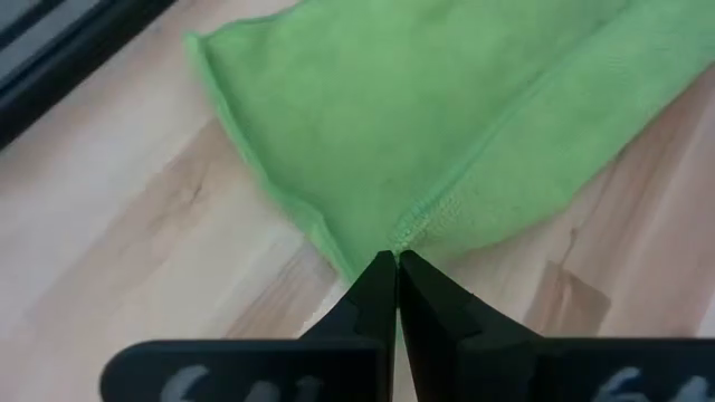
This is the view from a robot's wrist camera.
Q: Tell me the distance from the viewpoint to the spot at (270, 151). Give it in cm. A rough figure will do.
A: It's about 22 cm away.
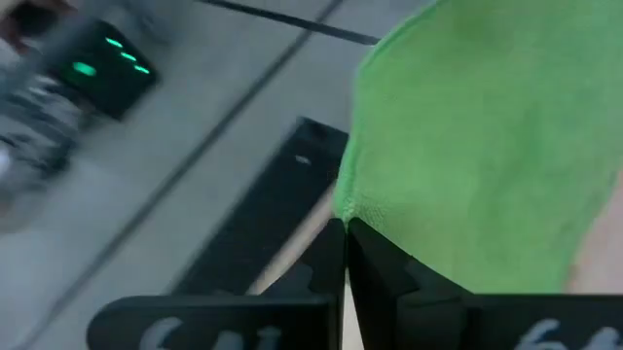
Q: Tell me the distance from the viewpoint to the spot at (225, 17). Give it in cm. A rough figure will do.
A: It's about 252 cm away.
